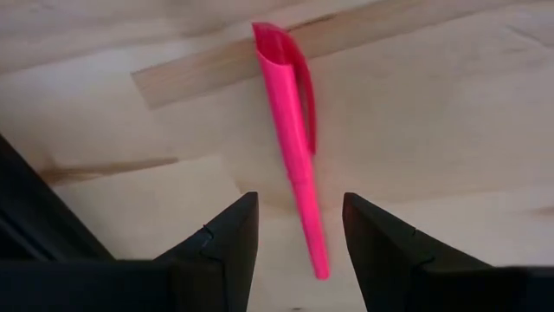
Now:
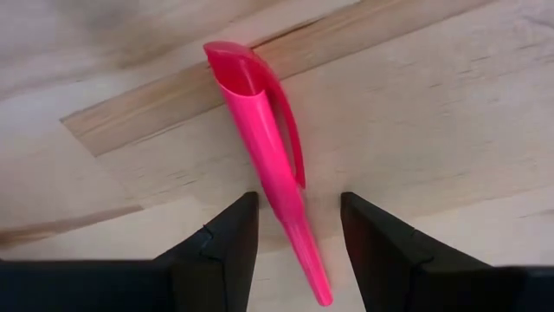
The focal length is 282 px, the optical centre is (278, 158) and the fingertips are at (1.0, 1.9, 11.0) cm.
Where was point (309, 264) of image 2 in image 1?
[312, 239]
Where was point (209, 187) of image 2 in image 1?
[236, 148]
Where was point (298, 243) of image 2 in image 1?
[304, 215]
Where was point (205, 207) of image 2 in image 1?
[231, 166]
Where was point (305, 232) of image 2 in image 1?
[311, 205]
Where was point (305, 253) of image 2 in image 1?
[309, 227]
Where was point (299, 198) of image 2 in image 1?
[309, 169]
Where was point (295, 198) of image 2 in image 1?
[306, 168]
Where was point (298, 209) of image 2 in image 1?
[307, 180]
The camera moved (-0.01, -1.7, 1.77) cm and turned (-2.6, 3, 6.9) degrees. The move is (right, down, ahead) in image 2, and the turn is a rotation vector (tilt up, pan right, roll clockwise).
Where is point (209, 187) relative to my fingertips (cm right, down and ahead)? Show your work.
Same point in image 1: (236, 148)
Lens distortion: small
Corrected for the turn = (236, 148) rotated by (2.6, -3, -6.9) degrees = (219, 141)
Shift in y = 141 - 187 = -46 px
Pixels from centre = 141 - 158 = -17 px
Depth = (focal length · move down - pixels from centre · move ahead) / shift = (282 · (-1.7) - (-17) · 1.77) / (-46) = (-479.4 - (-30.09)) / (-46) = -449.31 / (-46) = 9.8 cm
Right of the camera = (x - centre x) · depth / focal length = (209 - 278) · 9.8 / 282 = -2.4 cm
Down from the camera = (y - centre y) · depth / focal length = (187 - 158) · 9.8 / 282 = 1.0 cm
From the fingertips = (right, down, depth) - fingertips = (-2.4, 1.0, 9.8) - (1.0, 1.9, 11.0) = (-3.4, -0.9, -1.2) cm
Between the fingers? maybe
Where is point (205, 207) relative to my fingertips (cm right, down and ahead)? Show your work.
Same point in image 1: (231, 166)
Lens distortion: small
Corrected for the turn = (231, 166) rotated by (2.6, -3, -6.9) degrees = (216, 160)
Shift in y = 160 - 207 = -47 px
Pixels from centre = 160 - 158 = 2 px
Depth = (focal length · move down - pixels from centre · move ahead) / shift = (282 · (-1.7) - 2 · 1.77) / (-47) = (-479.4 - 3.54) / (-47) = -482.94 / (-47) = 10.3 cm
Right of the camera = (x - centre x) · depth / focal length = (205 - 278) · 10.3 / 282 = -2.7 cm
Down from the camera = (y - centre y) · depth / focal length = (207 - 158) · 10.3 / 282 = 1.8 cm
From the fingertips = (right, down, depth) - fingertips = (-2.7, 1.8, 10.3) - (1.0, 1.9, 11.0) = (-3.7, -0.1, -0.7) cm
Between the fingers? maybe
